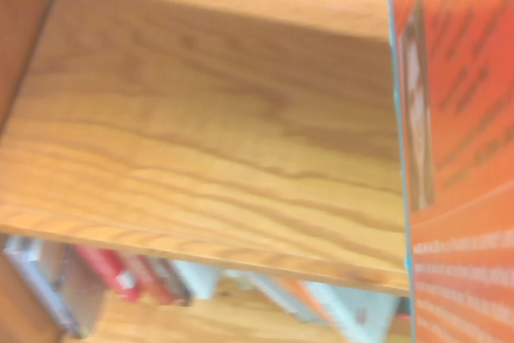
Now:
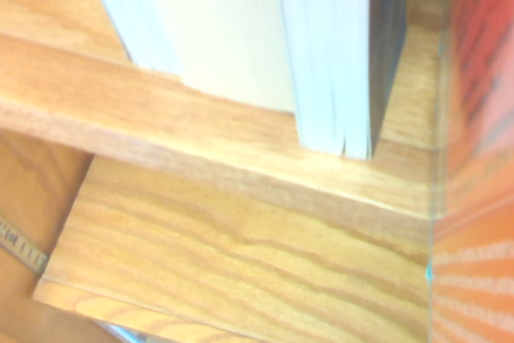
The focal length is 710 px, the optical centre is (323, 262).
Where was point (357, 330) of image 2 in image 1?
[232, 220]
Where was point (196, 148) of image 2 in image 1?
out of view
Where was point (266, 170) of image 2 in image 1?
out of view
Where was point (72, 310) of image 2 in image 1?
[3, 225]
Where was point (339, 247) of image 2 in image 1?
[213, 164]
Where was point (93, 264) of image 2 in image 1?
[17, 191]
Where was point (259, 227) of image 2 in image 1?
[149, 154]
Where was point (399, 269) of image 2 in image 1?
[260, 175]
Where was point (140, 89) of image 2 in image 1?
out of view
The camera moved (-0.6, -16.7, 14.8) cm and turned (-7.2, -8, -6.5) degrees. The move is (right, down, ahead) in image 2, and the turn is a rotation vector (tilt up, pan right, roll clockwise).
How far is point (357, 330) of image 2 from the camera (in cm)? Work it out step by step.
In image 1: (232, 220)
Lens distortion: small
Corrected for the turn = (232, 220) rotated by (7.2, 8, 6.5) degrees = (341, 125)
Parallax in y = 125 − 330 = -205 px
Pixels from centre = 125 − 262 = -137 px
Depth = (focal length × move down − pixels from centre × move ahead) / parallax = (710 × (-16.7) − (-137) × 14.8) / (-205) = (-11857 − (-2027.6)) / (-205) = -9829.4 / (-205) = 47.9 cm
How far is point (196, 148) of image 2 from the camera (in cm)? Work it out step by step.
In image 1: out of view, so can't triangulate
Estimated depth ≈ 17.8 cm
